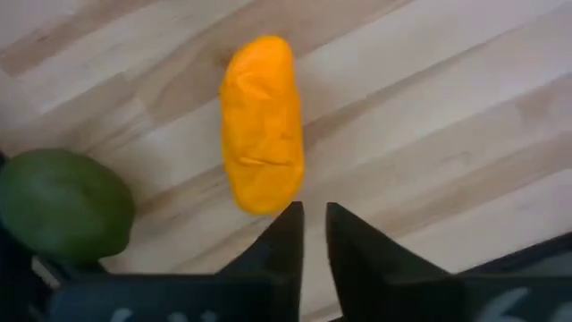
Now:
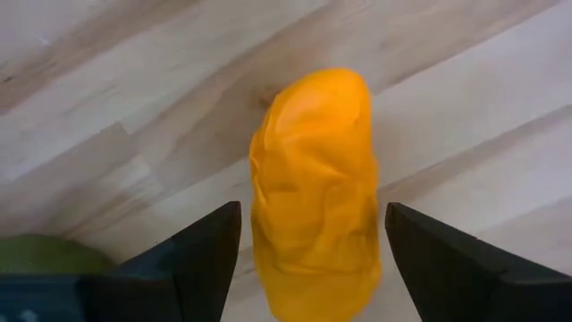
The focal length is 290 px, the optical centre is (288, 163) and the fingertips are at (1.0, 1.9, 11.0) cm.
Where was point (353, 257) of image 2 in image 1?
[283, 153]
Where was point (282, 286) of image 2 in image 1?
[240, 174]
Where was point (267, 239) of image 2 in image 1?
[229, 143]
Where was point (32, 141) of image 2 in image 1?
[60, 84]
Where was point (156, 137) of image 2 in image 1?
[149, 84]
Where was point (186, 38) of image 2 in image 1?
[170, 14]
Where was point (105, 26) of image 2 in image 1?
[113, 3]
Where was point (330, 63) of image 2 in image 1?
[268, 33]
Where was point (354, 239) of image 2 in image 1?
[283, 141]
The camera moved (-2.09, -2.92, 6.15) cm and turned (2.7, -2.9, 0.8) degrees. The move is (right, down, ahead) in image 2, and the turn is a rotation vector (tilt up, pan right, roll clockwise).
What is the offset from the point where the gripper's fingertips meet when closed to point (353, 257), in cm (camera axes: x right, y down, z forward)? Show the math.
In image 1: (283, 153)
Lens distortion: small
Corrected for the turn = (283, 153) rotated by (-2.7, 2.9, -0.8) degrees = (298, 167)
Parallax in y = 167 - 257 = -90 px
Pixels from centre = 167 - 163 = 4 px
Depth = (focal length * move down - pixels from centre * move ahead) / parallax = (290 * (-2.92) - 4 * 6.15) / (-90) = (-846.8 - 24.6) / (-90) = -871.4 / (-90) = 9.7 cm
Right of the camera = (x - centre x) * depth / focal length = (353 - 288) * 9.7 / 290 = 2.2 cm
Down from the camera = (y - centre y) * depth / focal length = (257 - 163) * 9.7 / 290 = 3.1 cm
From the fingertips = (right, down, depth) - fingertips = (2.2, 3.1, 9.7) - (1.0, 1.9, 11.0) = (1.2, 1.2, -1.3) cm
Would closing now pinch that exact spot? yes
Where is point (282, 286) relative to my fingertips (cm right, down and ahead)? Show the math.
In image 1: (240, 174)
Lens distortion: small
Corrected for the turn = (240, 174) rotated by (-2.7, 2.9, -0.8) degrees = (255, 188)
Parallax in y = 188 - 286 = -98 px
Pixels from centre = 188 - 163 = 25 px
Depth = (focal length * move down - pixels from centre * move ahead) / parallax = (290 * (-2.92) - 25 * 6.15) / (-98) = (-846.8 - 153.75) / (-98) = -1000.55 / (-98) = 10.2 cm
Right of the camera = (x - centre x) * depth / focal length = (282 - 288) * 10.2 / 290 = -0.2 cm
Down from the camera = (y - centre y) * depth / focal length = (286 - 163) * 10.2 / 290 = 4.3 cm
From the fingertips = (right, down, depth) - fingertips = (-0.2, 4.3, 10.2) - (1.0, 1.9, 11.0) = (-1.2, 2.4, -0.8) cm
Would closing now pinch that exact spot? no
